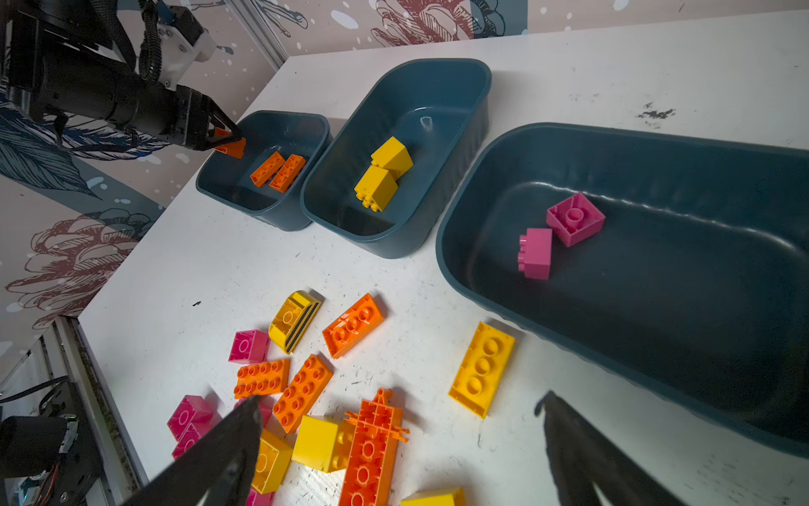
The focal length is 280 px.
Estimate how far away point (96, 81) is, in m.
0.277
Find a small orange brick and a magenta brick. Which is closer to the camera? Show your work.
Small orange brick: pixel (276, 185), depth: about 46.7 cm
Magenta brick: pixel (248, 352), depth: about 32.2 cm
Compare the depths: 32.2 < 46.7
Answer: magenta brick
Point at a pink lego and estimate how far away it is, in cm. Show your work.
Position in the image: (574, 218)
Edge pixels: (565, 199), (585, 238)
Apparent size = sqrt((585 - 565)^2 + (238 - 199)^2) = 44 px
Actual size: about 3.7 cm
Depth = focal length * actual size / apparent size = 280 * 3.7 / 44 = 23.5 cm
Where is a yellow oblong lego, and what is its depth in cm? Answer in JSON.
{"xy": [473, 391], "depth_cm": 23.0}
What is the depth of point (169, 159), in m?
0.649
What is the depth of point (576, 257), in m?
0.251
